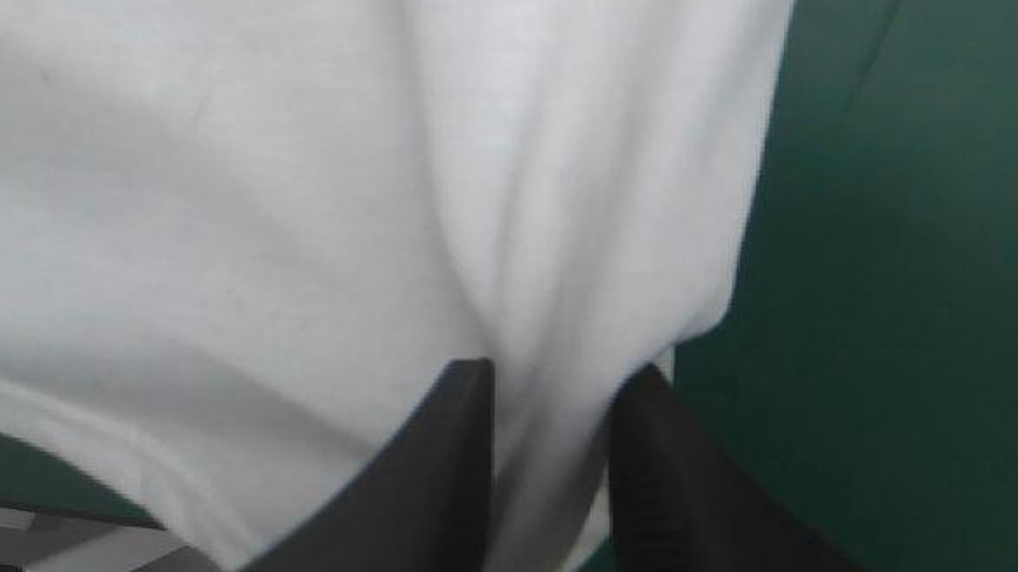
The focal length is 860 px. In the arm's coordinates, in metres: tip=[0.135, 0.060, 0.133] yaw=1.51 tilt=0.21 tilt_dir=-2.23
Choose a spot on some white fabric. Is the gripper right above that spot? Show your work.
White fabric: at (311, 145)
Going straight down, the gripper lands at: (551, 423)
Gap right in the image: about -0.052 m
Gap up in the image: about 0.030 m
Image right, in the arm's axes = (cos(yaw), sin(yaw)) = (cos(1.51), sin(1.51)) = (0.061, 0.998)
Image up, in the arm's axes = (-sin(yaw), cos(yaw)) = (-0.998, 0.061)
Move = gap right * image right + gap up * image up = -0.052 * (0.061, 0.998) + 0.030 * (-0.998, 0.061) = (-0.033, -0.050) m
New position = tip + move = (0.135, 0.060) + (-0.033, -0.050) = (0.102, 0.010) m
Length of the move = sqrt((-0.033)^2 + (-0.050)^2) = 0.060 m
Lined up (within 0.02 m)? 0.060 >= 0.02, so no
